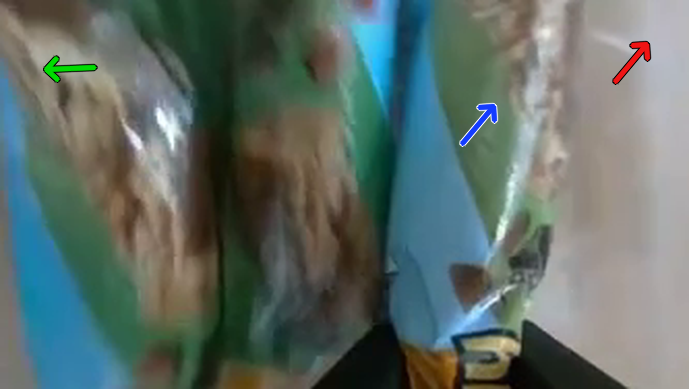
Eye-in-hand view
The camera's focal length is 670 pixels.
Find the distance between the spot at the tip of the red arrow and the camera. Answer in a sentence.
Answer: It's 5.0 inches away.
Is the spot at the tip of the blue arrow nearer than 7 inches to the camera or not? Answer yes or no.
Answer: Yes.
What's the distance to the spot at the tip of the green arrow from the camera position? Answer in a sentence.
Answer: That's 4.0 inches.
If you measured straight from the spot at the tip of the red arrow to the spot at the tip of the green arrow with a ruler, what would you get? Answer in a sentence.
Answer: The distance is about 4.1 inches.
